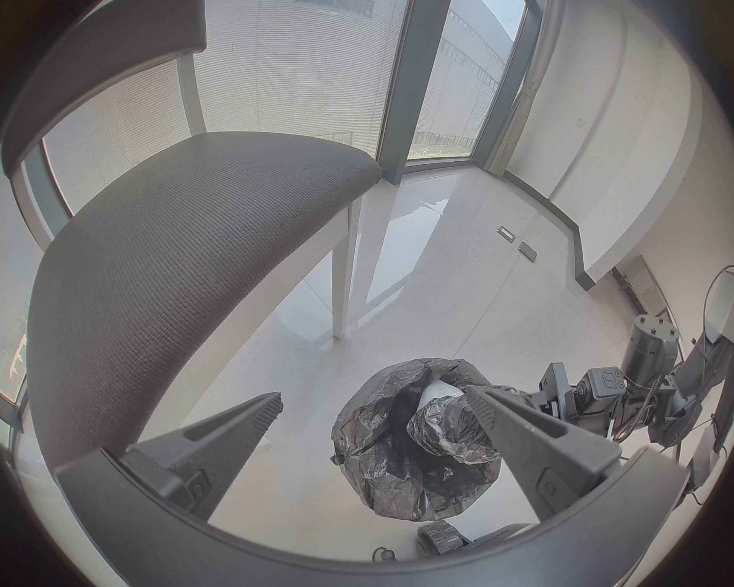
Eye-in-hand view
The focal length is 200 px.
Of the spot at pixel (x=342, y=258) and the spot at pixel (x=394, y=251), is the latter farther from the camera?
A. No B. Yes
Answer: B.
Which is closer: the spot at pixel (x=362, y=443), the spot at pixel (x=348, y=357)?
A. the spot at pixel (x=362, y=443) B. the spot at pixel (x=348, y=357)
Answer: A.
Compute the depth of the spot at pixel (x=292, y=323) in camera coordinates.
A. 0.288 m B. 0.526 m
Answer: B.
